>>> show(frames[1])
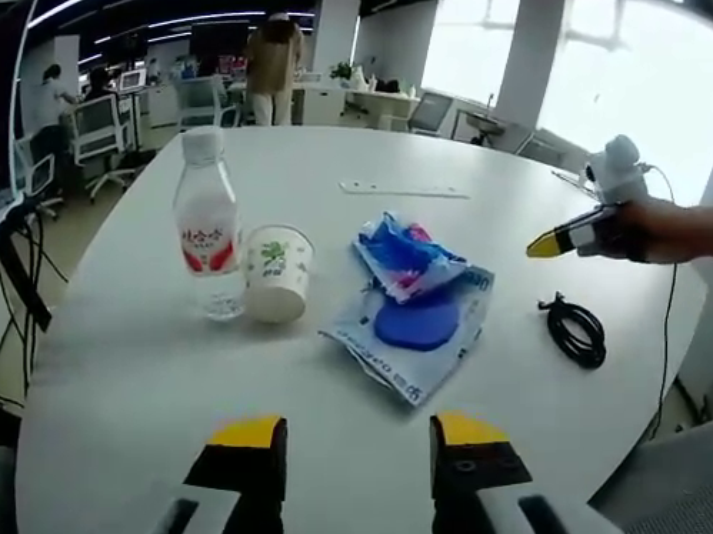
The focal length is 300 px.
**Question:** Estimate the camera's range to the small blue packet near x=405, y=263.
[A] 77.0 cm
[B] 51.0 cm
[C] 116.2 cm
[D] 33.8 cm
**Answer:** D

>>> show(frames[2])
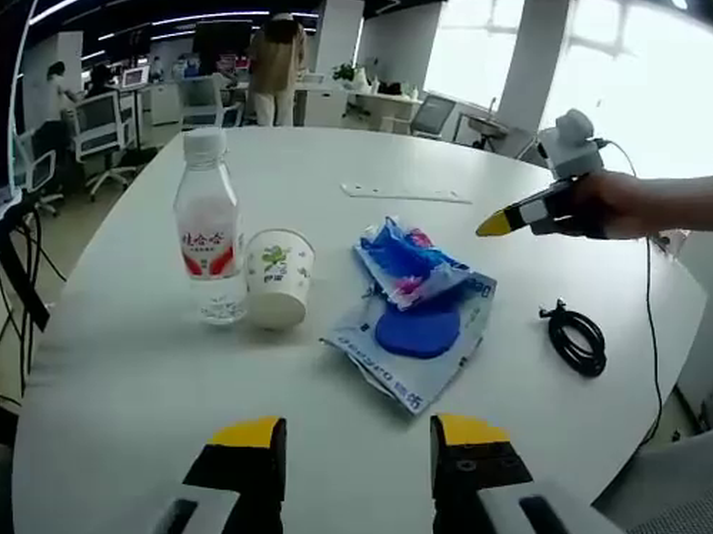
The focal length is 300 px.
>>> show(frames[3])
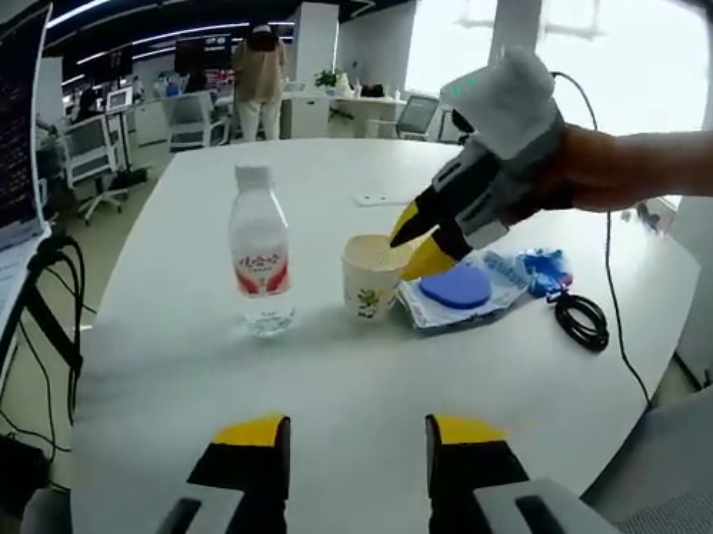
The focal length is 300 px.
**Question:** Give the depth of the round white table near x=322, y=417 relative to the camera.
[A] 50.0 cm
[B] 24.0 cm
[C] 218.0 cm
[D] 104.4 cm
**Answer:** B

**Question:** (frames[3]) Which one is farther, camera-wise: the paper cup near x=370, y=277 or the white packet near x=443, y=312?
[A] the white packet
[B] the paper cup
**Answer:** A

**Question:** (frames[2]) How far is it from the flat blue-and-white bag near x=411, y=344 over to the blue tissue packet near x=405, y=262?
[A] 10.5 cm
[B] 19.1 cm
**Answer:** A

